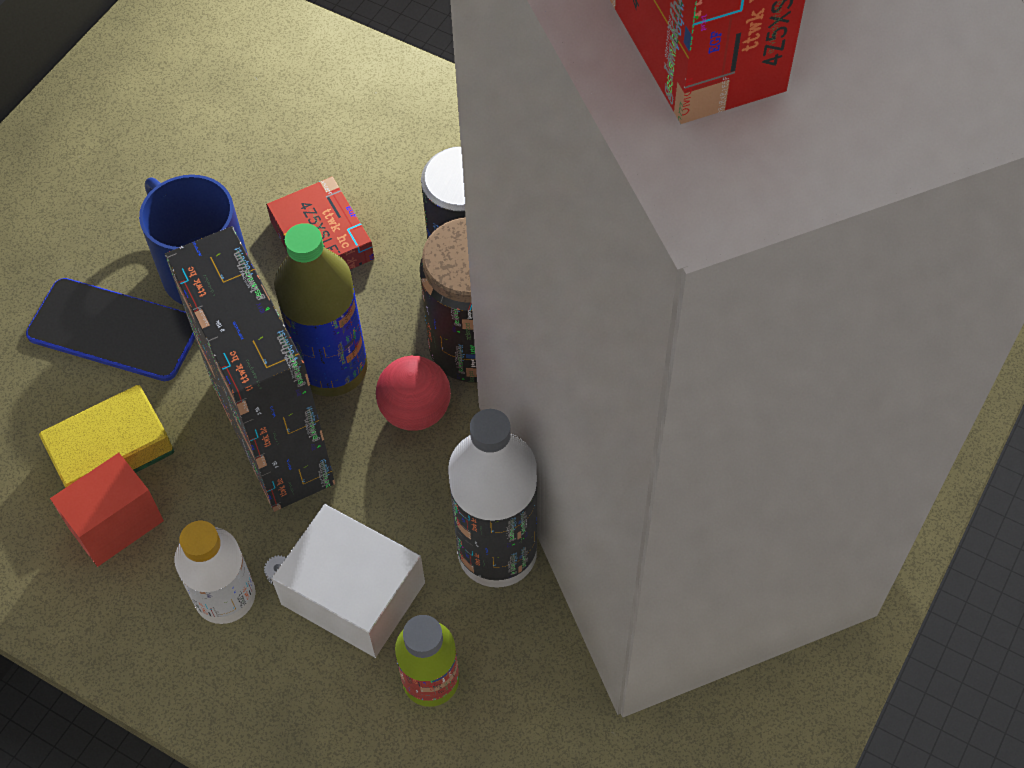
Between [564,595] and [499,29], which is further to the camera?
[564,595]

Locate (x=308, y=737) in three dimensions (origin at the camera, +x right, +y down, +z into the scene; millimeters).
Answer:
(-164, 286, 1223)

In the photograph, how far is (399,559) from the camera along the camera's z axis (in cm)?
124.0

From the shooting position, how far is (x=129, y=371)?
140.2cm

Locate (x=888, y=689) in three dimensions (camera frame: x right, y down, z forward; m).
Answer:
(0.307, 0.249, 1.236)

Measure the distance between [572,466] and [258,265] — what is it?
0.52 metres

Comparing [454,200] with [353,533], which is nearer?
[353,533]

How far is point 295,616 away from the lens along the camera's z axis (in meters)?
1.28

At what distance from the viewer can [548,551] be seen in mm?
1282

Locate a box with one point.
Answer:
[253,366]

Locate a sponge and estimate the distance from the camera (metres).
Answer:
(108, 436), 1.330 metres

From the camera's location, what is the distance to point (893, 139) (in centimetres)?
72.8

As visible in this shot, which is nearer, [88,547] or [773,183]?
[773,183]

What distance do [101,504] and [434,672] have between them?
1.058 ft

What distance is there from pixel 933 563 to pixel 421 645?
0.45 meters

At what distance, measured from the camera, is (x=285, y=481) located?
1294 millimetres

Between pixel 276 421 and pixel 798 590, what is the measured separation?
429 mm

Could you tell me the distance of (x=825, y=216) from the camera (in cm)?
70.5

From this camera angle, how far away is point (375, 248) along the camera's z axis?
4.827 ft
